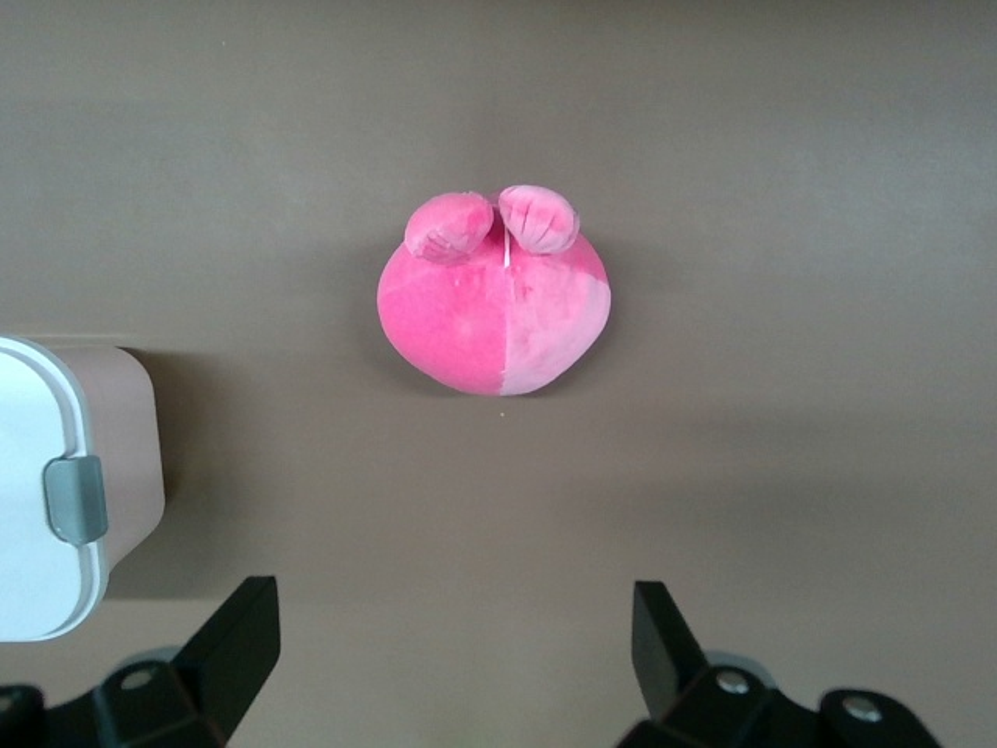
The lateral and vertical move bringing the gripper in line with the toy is 0.7 centimetres to the right and 9.0 centimetres up.
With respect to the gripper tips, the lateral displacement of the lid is 31.7 centimetres to the left.
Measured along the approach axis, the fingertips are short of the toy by 26.9 centimetres.
